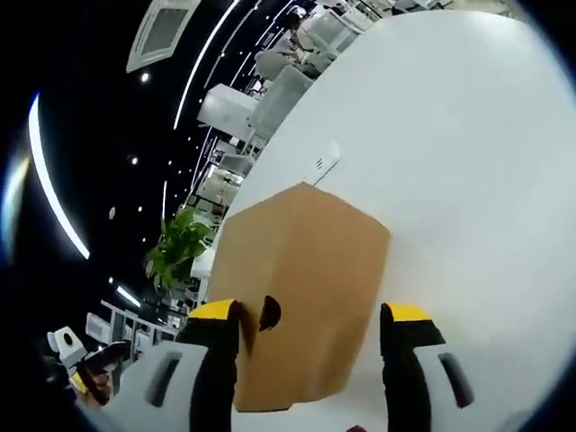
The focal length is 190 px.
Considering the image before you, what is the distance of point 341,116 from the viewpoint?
0.309 meters

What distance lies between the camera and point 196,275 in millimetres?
678

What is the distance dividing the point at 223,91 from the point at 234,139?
5.006 ft

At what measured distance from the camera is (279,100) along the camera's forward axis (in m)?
0.895

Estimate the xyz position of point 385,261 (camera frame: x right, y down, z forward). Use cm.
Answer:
(7.0, 3.5, 14.3)

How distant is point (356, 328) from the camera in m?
0.117

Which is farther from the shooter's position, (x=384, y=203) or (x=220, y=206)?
(x=220, y=206)

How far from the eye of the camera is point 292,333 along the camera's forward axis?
91 mm

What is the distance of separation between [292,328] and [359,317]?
0.179 feet

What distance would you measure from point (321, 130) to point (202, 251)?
0.605 m

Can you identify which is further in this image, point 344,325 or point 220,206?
point 220,206

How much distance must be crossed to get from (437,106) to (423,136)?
4.4 cm

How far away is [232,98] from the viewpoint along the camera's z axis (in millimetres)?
4102

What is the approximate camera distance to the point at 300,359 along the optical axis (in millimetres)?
91

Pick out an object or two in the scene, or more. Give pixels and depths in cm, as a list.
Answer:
- small white plate (322, 165): 30.1 cm
- box (311, 261): 10.3 cm
- plant (178, 252): 60.8 cm

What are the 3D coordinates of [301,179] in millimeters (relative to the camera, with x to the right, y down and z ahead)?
(1, -76, 356)

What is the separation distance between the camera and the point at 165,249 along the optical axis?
23.18 inches

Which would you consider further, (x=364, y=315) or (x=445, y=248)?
(x=364, y=315)
